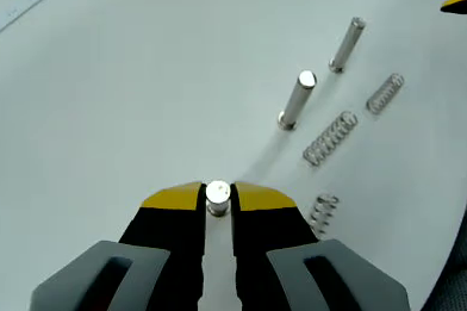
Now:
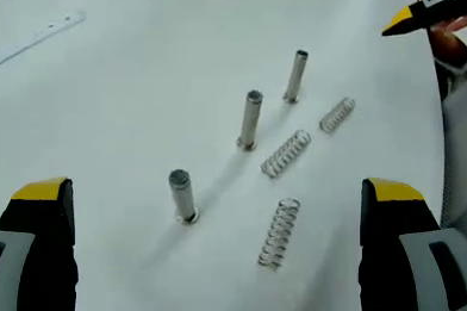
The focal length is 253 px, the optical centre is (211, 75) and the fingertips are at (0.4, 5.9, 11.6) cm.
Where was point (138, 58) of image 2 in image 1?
[165, 8]
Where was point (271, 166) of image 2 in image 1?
[313, 153]
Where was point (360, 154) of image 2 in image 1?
[404, 142]
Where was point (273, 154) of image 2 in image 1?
[316, 138]
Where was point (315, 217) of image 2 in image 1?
[352, 214]
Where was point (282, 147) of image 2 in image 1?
[327, 130]
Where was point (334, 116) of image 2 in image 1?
[381, 94]
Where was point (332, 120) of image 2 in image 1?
[380, 100]
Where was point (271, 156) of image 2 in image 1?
[314, 141]
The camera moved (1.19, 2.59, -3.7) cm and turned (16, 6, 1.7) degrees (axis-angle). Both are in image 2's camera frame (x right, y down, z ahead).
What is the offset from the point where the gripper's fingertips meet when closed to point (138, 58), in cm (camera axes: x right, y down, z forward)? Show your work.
Same point in image 1: (165, 8)
Lens distortion: too large to triangulate
Estimated depth ~ 31.4 cm
Right of the camera ~ -9.3 cm
Down from the camera ~ -2.1 cm
Offset = (right, down, depth) - fingertips = (-9.3, -2.1, 31.4) - (0.4, 5.9, 11.6) = (-9.7, -8.0, 19.8) cm
Would closing now pinch that exact spot? no
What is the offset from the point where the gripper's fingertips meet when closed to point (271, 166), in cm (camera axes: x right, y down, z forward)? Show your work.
Same point in image 1: (313, 153)
Lens distortion: noticeable, but triangulation still works here
With the camera's turn undone = (313, 153) rotated by (-16, -6, -1.7) degrees = (298, 232)
Shift in y = 232 - 166 = 66 px
Pixels from centre = 232 - 75 = 157 px
Depth = (focal length * move down - pixels from centre * move ahead) / shift = (253 * 2.59 - 157 * (-3.7)) / 66 = (655.27 - (-580.9)) / 66 = 1236.17 / 66 = 18.7 cm
Right of the camera ~ 4.7 cm
Down from the camera ~ 7.3 cm
Offset = (right, down, depth) - fingertips = (4.7, 7.3, 18.7) - (0.4, 5.9, 11.6) = (4.3, 1.4, 7.1) cm
Would closing now pinch that exact spot? no
